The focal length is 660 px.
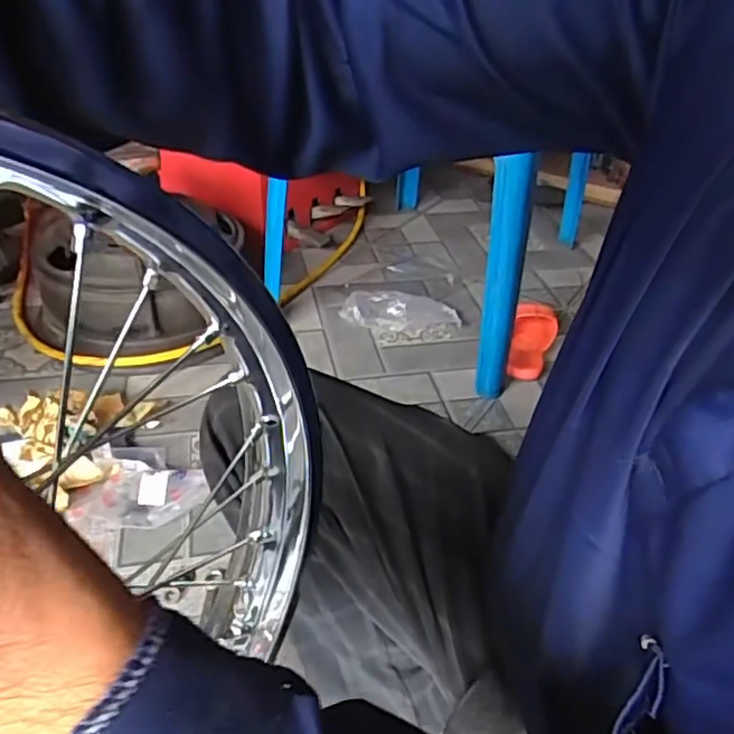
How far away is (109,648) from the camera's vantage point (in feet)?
0.488

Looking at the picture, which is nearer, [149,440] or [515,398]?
[149,440]

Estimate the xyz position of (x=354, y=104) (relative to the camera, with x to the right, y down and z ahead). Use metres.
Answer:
(-0.006, -0.113, 0.286)

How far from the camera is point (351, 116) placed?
29.0 cm

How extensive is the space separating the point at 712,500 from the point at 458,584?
317 mm

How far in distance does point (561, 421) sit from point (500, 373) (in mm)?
868

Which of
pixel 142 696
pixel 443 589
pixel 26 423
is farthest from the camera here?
pixel 26 423

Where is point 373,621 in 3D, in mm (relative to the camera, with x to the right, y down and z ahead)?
(5, 204, 533)

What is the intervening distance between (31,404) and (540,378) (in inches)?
33.70

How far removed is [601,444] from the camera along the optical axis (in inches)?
10.79

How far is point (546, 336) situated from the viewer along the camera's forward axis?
4.289ft

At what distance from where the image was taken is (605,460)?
0.273 metres

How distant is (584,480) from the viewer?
28.8cm

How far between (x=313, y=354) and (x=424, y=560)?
772 millimetres

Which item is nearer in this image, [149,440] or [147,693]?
[147,693]

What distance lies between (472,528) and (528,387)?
0.720 meters

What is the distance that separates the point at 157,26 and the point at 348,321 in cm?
110.8

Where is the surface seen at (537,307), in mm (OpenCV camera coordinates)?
(333, -117, 1299)

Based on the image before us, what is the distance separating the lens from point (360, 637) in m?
0.545

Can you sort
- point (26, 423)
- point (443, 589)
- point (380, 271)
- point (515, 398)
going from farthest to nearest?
point (380, 271) → point (515, 398) → point (26, 423) → point (443, 589)

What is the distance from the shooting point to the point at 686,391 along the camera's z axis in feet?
0.749

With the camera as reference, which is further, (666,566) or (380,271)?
(380,271)

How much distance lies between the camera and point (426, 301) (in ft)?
4.426
